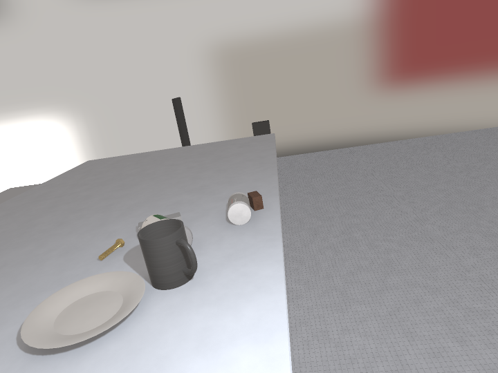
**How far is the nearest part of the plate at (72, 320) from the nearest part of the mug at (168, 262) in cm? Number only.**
1

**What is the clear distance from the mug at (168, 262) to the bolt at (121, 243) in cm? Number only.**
16

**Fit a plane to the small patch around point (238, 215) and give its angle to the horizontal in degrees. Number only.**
90

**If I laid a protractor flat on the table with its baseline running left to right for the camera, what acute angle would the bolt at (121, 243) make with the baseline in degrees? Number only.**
73

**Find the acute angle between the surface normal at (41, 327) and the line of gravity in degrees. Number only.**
20

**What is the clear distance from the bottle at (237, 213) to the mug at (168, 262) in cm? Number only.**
17

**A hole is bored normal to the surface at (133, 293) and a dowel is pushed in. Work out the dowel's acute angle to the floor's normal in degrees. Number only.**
20

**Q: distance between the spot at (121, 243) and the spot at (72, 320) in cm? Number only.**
25

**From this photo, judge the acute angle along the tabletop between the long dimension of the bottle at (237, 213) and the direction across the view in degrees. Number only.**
87

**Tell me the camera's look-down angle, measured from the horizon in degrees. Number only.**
18

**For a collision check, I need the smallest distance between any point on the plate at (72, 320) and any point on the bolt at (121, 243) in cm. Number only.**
9

